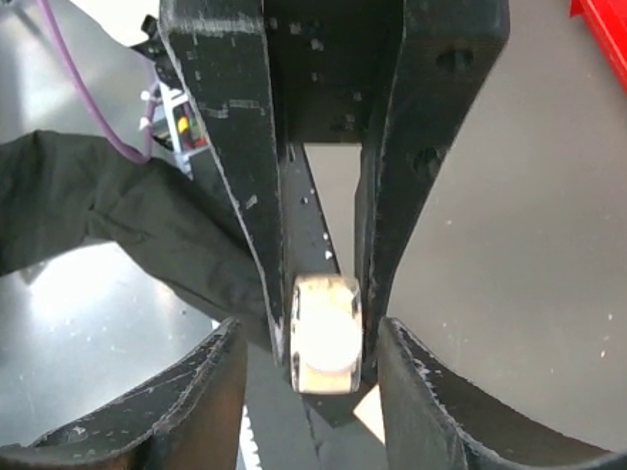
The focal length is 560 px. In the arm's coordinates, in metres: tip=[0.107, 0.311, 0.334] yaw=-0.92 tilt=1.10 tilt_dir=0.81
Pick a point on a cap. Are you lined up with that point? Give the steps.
Cap: pixel (327, 331)
Spot straight below the gripper: (319, 331)
Gap right in the picture: about 0.002 m
Gap up in the picture: about 0.000 m
Picture right, in the arm's axes = (cos(yaw), sin(yaw)) = (cos(-0.92), sin(-0.92)) = (0.606, -0.796)
Picture up, in the arm's axes = (-sin(yaw), cos(yaw)) = (0.796, 0.606)
Move = gap right * picture right + gap up * picture up = 0.002 * (0.606, -0.796) + 0.000 * (0.796, 0.606) = (0.001, -0.002) m
Target = tip + move = (0.107, 0.311) + (0.001, -0.002) = (0.108, 0.309) m
Distance to move = sqrt(0.001^2 + (-0.002)^2) = 0.002 m
Lined up (within 0.02 m)? 0.002 < 0.02, so yes
